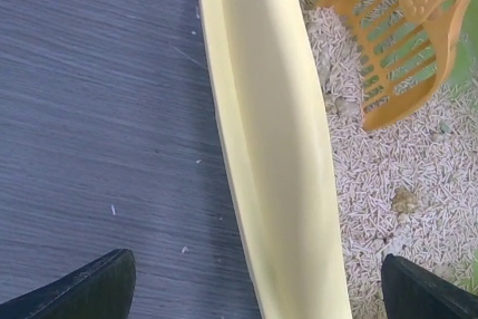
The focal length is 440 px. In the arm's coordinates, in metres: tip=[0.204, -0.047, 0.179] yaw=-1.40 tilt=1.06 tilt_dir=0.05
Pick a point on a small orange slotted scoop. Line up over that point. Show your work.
Small orange slotted scoop: pixel (408, 13)
Going straight down, the gripper lands at: (206, 273)
Offset right in the picture ≈ 0.094 m
Offset up in the picture ≈ 0.140 m
Picture right, in the arm's axes = (cos(yaw), sin(yaw)) = (cos(-1.40), sin(-1.40)) = (0.170, -0.985)
Picture up, in the arm's axes = (-sin(yaw), cos(yaw)) = (0.985, 0.170)
Move = offset right · picture right + offset up · picture up = 0.094 · (0.170, -0.985) + 0.140 · (0.985, 0.170) = (0.154, -0.069) m
New position = tip + move = (0.204, -0.047) + (0.154, -0.069) = (0.358, -0.116) m
Length of the move = √(0.154² + (-0.069)²) = 0.169 m
Lined up before moving (within 0.02 m)? 0.169 ≥ 0.02, so no
